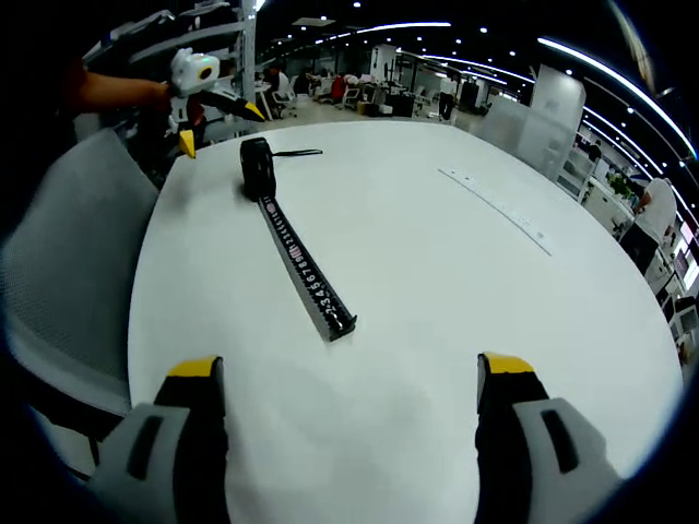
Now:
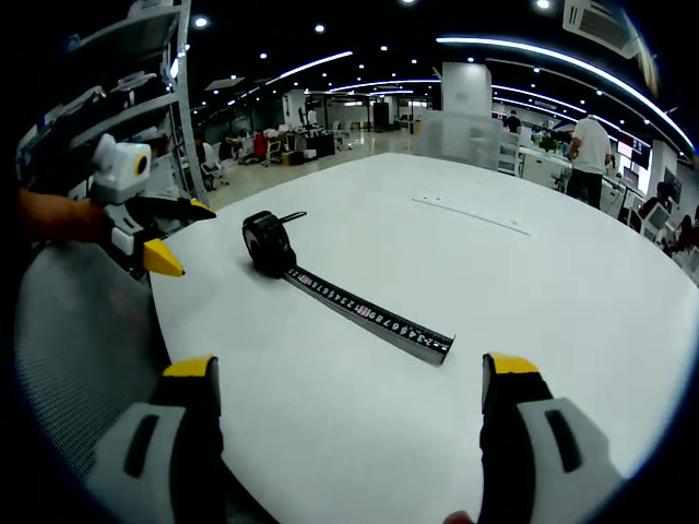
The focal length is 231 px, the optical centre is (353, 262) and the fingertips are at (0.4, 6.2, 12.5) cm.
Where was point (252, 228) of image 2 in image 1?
[247, 150]
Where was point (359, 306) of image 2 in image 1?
[295, 246]
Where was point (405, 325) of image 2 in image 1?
[320, 281]
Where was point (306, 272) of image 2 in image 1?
[275, 202]
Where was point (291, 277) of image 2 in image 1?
[262, 203]
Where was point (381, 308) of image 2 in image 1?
[310, 255]
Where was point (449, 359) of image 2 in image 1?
[344, 342]
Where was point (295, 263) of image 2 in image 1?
[273, 192]
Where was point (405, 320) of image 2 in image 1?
[323, 276]
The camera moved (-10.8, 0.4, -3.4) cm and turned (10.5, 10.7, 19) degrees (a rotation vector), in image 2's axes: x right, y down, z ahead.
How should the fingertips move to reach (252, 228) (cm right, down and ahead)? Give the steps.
Match in image 1: (247, 150)
Lens distortion: too large to triangulate
Depth: about 29.8 cm
Right of the camera: about -14.0 cm
Down from the camera: about -4.7 cm
Offset = (right, down, depth) - fingertips = (-14.0, -4.7, 29.8) - (0.4, 6.2, 12.5) = (-14.4, -10.9, 17.3) cm
Between the fingers? no
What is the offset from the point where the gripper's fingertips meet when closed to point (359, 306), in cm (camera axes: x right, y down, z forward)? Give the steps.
Match in image 1: (295, 246)
Lens distortion: small
Corrected for the turn = (295, 246) rotated by (-10.5, -10.7, -19) degrees = (251, 317)
Shift in x = 251 - 359 = -108 px
Pixels from centre = 251 - 353 = -102 px
Depth = (focal length * move right - pixels from centre * move ahead) / shift = (231 * (-10.8) - (-102) * (-3.4)) / (-108) = (-2494.8 - 346.8) / (-108) = -2841.6 / (-108) = 26.3 cm
Right of the camera = (x - centre x) * depth / focal length = (359 - 353) * 26.3 / 231 = 0.7 cm
Down from the camera = (y - centre y) * depth / focal length = (306 - 262) * 26.3 / 231 = 5.0 cm
Offset = (right, down, depth) - fingertips = (0.7, 5.0, 26.3) - (0.4, 6.2, 12.5) = (0.3, -1.2, 13.8) cm
Between the fingers? no
